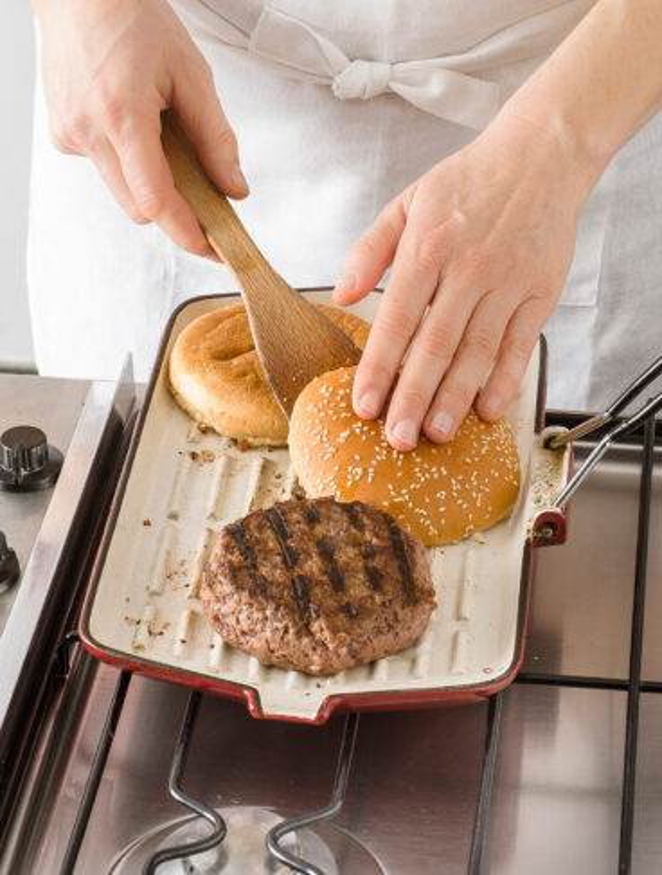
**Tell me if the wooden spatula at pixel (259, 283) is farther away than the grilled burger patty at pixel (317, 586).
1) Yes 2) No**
1

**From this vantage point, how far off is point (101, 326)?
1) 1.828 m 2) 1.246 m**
2

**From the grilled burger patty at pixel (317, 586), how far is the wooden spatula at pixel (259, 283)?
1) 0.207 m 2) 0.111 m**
1

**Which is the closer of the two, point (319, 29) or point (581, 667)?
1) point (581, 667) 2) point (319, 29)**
1

